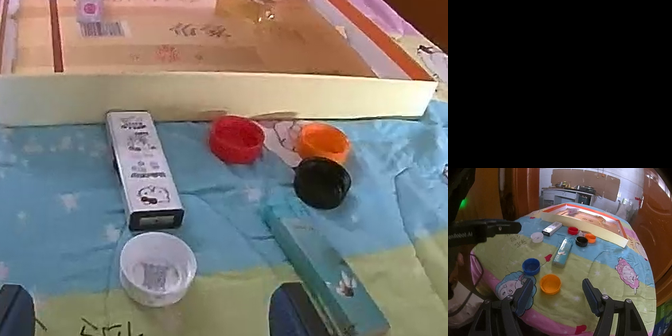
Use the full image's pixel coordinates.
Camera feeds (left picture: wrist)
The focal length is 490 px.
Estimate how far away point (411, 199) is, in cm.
25.8
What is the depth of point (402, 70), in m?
0.344
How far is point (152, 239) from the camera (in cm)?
20.2
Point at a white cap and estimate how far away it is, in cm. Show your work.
Location: (158, 267)
Edges: (119, 269), (196, 269)
Span in pixels = 196 - 119 = 77 px
Physical span ≈ 3.1 cm
Depth = focal length * physical span / span in pixels = 490 * 3.1 / 77 = 19.7 cm
